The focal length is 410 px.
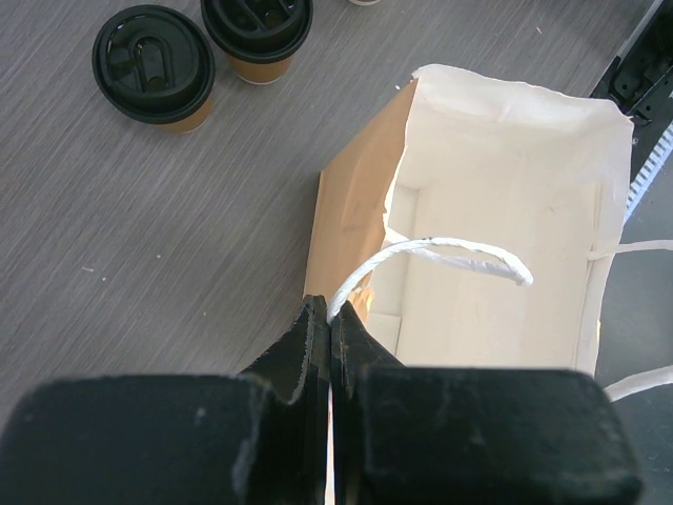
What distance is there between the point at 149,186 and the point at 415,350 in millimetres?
301

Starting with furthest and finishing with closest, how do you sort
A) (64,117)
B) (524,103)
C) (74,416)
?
(64,117) → (524,103) → (74,416)

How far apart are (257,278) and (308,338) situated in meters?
0.335

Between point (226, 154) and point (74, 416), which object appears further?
point (226, 154)

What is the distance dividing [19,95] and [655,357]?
76.2cm

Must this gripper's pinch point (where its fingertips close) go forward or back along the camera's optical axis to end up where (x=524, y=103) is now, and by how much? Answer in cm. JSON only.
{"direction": "forward", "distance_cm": 5.1}

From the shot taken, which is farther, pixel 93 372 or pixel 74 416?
pixel 93 372

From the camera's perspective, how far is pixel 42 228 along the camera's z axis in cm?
39.0

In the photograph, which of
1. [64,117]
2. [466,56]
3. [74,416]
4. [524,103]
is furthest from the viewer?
[466,56]

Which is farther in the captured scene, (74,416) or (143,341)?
(143,341)

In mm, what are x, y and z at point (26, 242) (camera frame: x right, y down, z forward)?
(-296, -12, 388)

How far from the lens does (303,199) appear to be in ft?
1.412

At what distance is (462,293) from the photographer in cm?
30.8

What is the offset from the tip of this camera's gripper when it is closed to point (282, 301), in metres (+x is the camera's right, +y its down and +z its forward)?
(-0.054, 0.030, 0.283)

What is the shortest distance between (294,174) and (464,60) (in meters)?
0.230

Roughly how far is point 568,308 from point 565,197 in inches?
2.40

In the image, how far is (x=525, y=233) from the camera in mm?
248

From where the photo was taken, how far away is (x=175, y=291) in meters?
0.413

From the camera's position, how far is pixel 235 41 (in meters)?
0.321

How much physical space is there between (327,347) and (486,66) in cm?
46.5

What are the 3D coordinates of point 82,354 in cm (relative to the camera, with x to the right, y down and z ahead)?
(-24.9, 9.7, 40.0)

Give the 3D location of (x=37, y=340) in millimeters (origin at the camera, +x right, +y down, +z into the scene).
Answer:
(-289, 82, 393)

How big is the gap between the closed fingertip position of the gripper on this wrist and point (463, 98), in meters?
0.126

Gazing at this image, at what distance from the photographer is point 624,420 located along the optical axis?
0.507m

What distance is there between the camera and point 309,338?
0.331 ft

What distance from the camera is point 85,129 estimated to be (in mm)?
394

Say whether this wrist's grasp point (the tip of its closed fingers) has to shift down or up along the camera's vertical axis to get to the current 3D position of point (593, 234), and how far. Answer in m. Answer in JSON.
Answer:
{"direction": "up", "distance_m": 0.029}
